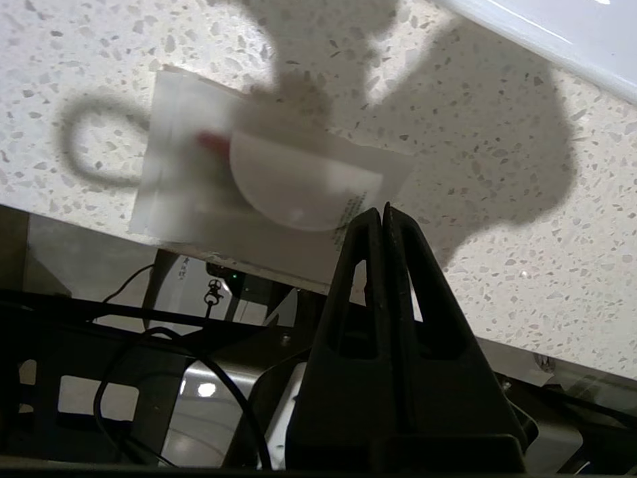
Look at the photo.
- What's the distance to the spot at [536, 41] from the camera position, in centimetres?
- 15.7 cm.
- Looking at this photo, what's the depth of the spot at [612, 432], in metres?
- The camera is 0.402 m from the spot at [612, 432].
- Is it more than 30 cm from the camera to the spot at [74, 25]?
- No.
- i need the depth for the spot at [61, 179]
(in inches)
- It's roughly 7.0 in from the lens.
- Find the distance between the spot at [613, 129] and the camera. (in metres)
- 0.173 m, roughly.
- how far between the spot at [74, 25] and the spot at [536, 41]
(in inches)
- Close to 6.3 in.
